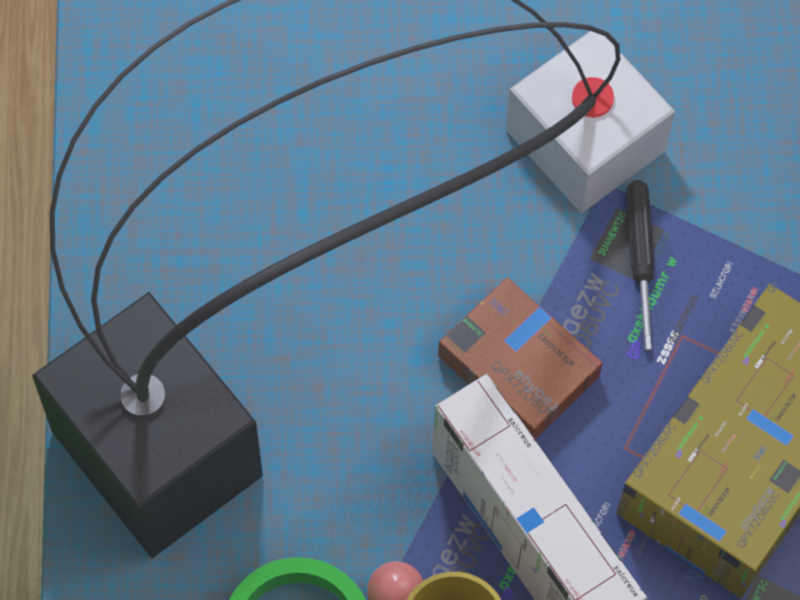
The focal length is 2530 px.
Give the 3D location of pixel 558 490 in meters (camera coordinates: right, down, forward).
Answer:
(0.099, 0.119, 1.583)

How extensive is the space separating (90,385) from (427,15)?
15.98 inches

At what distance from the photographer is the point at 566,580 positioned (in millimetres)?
1561

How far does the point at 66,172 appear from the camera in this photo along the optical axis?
1.767 meters

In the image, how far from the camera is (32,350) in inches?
99.28

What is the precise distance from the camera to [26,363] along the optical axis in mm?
2516

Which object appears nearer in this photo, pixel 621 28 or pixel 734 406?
pixel 734 406

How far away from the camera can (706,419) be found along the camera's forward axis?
5.348 feet

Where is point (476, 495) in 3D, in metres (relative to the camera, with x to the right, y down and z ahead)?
(0.049, 0.126, 1.638)

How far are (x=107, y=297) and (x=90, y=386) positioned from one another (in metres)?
0.155

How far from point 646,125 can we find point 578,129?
0.151 ft

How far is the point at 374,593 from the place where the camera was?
162.1 cm

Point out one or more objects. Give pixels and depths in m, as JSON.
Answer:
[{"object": "box", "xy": [729, 454], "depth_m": 1.621}]

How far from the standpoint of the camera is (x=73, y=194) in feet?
5.776

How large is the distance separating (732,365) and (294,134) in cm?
35.7

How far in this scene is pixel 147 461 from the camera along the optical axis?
1569 mm

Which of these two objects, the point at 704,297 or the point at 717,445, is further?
the point at 704,297

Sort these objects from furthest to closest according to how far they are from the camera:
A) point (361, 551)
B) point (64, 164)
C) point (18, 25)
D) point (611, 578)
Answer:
point (18, 25)
point (361, 551)
point (611, 578)
point (64, 164)
